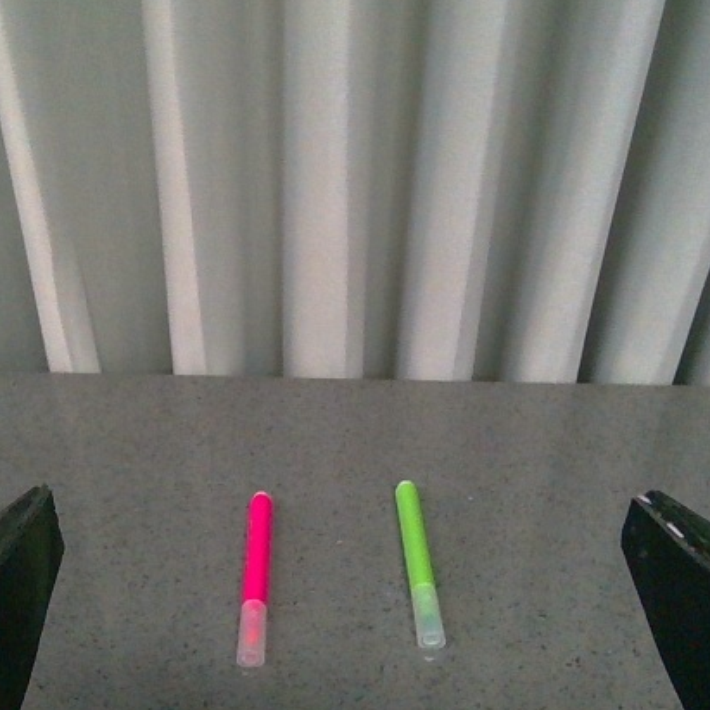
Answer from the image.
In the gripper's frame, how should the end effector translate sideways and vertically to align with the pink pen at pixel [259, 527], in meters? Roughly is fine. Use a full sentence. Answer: The sideways and vertical offset from the gripper's axis to the pink pen at pixel [259, 527] is 0.02 meters left and 0.25 meters down.
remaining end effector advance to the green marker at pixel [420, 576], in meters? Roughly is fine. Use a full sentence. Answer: To be level with the green marker at pixel [420, 576], the gripper must still advance 0.22 meters.
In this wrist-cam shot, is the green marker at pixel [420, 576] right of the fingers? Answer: yes
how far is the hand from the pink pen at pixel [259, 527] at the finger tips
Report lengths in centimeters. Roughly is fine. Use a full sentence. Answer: The pink pen at pixel [259, 527] lies roughly 36 centimeters from the fingertips.
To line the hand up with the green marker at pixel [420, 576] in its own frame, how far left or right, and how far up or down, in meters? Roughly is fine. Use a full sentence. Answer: To line the gripper up with the green marker at pixel [420, 576] in its own frame, it should move 0.08 meters right and 0.26 meters down.
